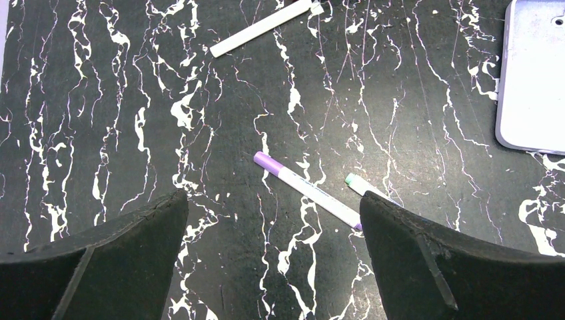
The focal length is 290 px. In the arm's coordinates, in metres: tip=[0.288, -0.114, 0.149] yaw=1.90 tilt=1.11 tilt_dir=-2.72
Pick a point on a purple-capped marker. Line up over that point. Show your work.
Purple-capped marker: at (324, 200)
Spot straight below the gripper: (297, 212)
Gap right in the picture ≈ 0.027 m
Gap up in the picture ≈ 0.011 m
Picture right, in the arm's axes = (cos(yaw), sin(yaw)) = (cos(1.90), sin(1.90)) = (-0.323, 0.946)
Picture up, in the arm's axes = (-sin(yaw), cos(yaw)) = (-0.946, -0.323)
Move = gap right × picture right + gap up × picture up = 0.027 × (-0.323, 0.946) + 0.011 × (-0.946, -0.323) = (-0.019, 0.022) m
Target = tip + move = (0.288, -0.114) + (-0.019, 0.022) = (0.269, -0.092) m
Distance to move = √((-0.019)² + 0.022²) = 0.029 m
Lined up before the move (within 0.02 m)? 0.029 ≥ 0.02, so no
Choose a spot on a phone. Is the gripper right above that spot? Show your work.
Phone: at (530, 117)
Spot straight below the gripper: (297, 212)
Gap right in the picture ≈ 0.211 m
Gap up in the picture ≈ 0.082 m
Picture right, in the arm's axes = (cos(yaw), sin(yaw)) = (cos(1.90), sin(1.90)) = (-0.323, 0.946)
Picture up, in the arm's axes = (-sin(yaw), cos(yaw)) = (-0.946, -0.323)
Move = gap right × picture right + gap up × picture up = 0.211 × (-0.323, 0.946) + 0.082 × (-0.946, -0.323) = (-0.146, 0.173) m
Target = tip + move = (0.288, -0.114) + (-0.146, 0.173) = (0.142, 0.059) m
Distance to move = √((-0.146)² + 0.173²) = 0.226 m
Lined up (within 0.02 m)? 0.226 ≥ 0.02, so no
